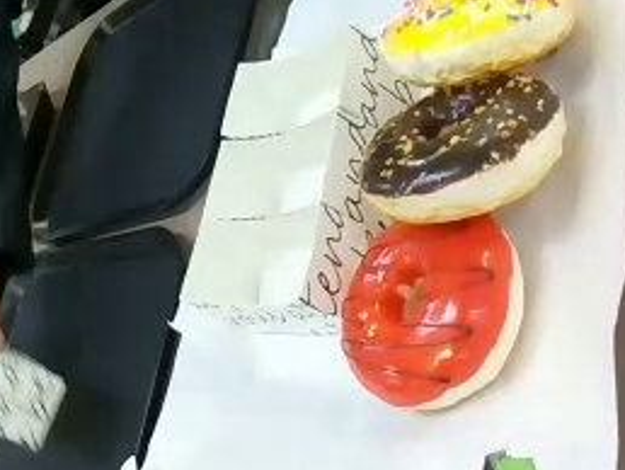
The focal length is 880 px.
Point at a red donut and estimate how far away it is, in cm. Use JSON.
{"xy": [437, 294], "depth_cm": 36.2}
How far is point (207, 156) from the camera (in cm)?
65.3
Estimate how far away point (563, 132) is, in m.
0.34
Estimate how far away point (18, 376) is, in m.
0.70
